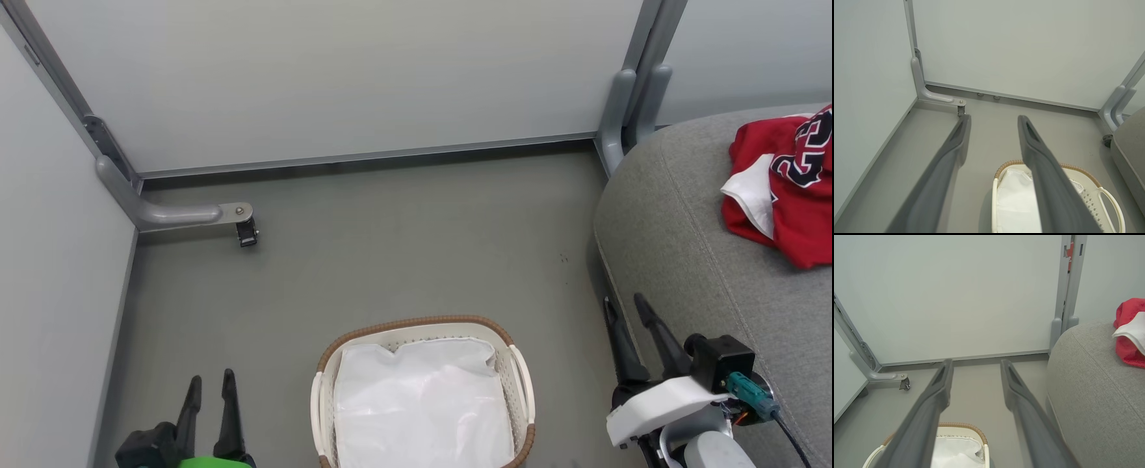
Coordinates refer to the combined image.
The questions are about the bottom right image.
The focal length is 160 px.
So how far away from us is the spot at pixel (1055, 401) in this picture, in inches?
Around 18.0 in.
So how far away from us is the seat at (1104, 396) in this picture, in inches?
Around 11.2 in.
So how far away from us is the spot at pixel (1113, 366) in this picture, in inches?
Around 11.9 in.
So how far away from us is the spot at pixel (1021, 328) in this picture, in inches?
Around 29.1 in.
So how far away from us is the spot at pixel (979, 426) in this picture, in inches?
Around 23.0 in.
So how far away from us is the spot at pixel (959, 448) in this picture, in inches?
Around 18.0 in.
